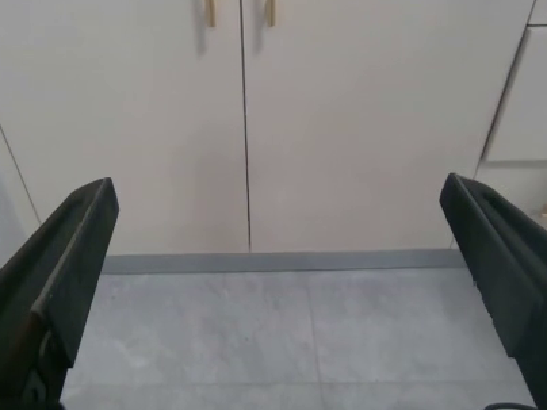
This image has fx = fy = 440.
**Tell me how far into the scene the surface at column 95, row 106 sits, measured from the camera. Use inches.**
26.8 inches

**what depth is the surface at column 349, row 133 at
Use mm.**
742 millimetres

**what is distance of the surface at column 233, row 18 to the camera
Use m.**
0.613 metres

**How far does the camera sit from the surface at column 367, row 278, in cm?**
100.5 centimetres

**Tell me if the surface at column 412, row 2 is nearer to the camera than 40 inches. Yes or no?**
Yes

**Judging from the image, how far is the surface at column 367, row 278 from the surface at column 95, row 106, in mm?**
676 millimetres

